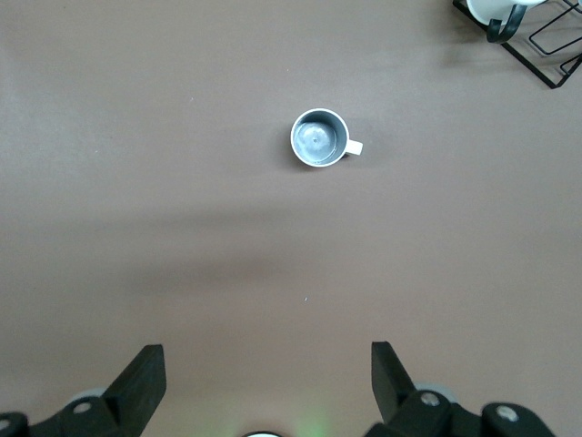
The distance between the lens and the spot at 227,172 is 0.602 m.
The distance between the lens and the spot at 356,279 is 0.637 m.
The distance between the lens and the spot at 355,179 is 0.605 m.
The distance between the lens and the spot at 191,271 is 0.634 m.
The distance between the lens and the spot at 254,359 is 0.666 m.
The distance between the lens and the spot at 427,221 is 0.618 m.
